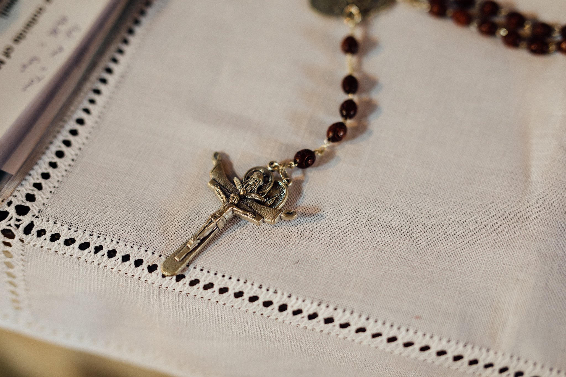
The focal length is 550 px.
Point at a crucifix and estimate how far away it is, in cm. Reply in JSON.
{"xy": [238, 203], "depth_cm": 15.5}
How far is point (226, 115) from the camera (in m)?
0.18
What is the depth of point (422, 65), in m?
0.19
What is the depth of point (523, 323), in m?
0.14
